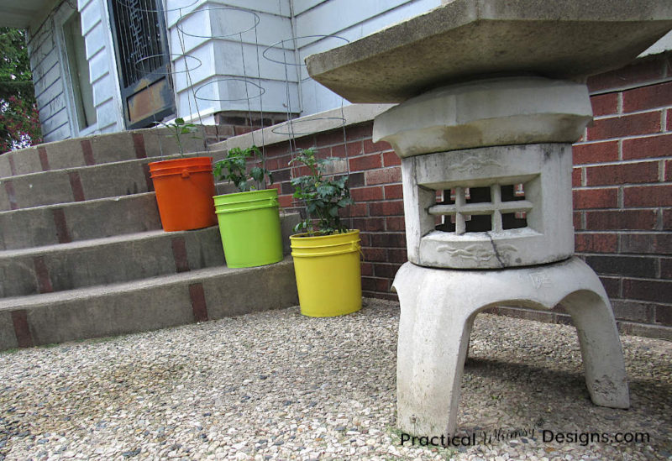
The orange plastic bucket located at [185, 192] measures 1.0 feet across.
The green plastic bucket located at [249, 227] measures 0.9 feet across.
Measured across, the yellow plastic bucket located at [328, 273] comes to 0.9 feet.
The yellow plastic bucket located at [328, 273] sits 7.5 feet from the camera.
